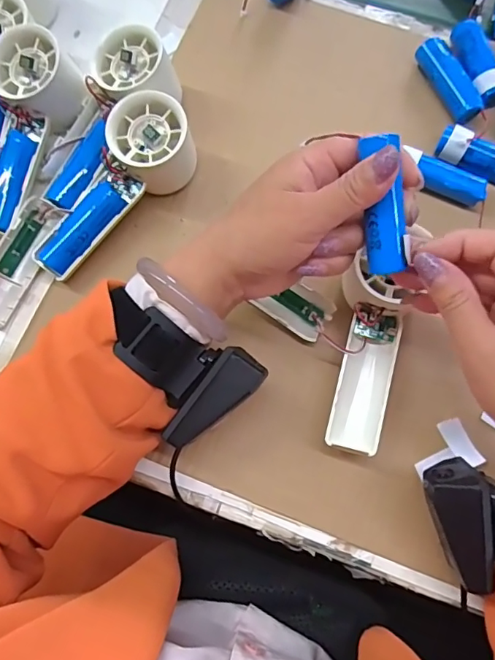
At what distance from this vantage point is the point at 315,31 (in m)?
0.436

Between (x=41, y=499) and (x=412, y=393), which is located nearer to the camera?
(x=41, y=499)

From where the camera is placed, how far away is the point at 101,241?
36.8 cm

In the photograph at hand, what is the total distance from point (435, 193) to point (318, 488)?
234 millimetres

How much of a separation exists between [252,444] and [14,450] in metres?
0.152

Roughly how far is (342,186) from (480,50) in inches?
9.96

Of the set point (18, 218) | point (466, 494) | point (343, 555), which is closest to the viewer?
point (466, 494)

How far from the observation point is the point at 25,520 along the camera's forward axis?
0.902 feet

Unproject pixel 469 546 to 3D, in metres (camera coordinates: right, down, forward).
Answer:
(0.122, 0.119, 0.271)

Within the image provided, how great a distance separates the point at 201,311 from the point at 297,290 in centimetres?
9.1

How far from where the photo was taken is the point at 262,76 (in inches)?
16.81

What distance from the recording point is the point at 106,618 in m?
0.243

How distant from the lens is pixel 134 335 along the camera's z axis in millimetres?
276

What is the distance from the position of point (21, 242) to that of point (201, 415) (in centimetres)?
19.7

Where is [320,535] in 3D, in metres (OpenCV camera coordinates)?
(0.048, 0.135, 0.324)

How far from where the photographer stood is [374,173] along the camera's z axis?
0.245 metres

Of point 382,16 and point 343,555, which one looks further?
point 382,16

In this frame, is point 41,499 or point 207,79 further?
point 207,79

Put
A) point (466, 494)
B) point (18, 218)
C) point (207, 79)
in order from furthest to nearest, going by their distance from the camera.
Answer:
point (207, 79), point (18, 218), point (466, 494)

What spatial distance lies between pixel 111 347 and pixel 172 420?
0.059 meters

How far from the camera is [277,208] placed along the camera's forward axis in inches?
10.30

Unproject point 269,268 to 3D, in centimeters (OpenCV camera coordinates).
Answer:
(1.2, -3.4, 27.2)

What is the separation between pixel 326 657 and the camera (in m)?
0.338
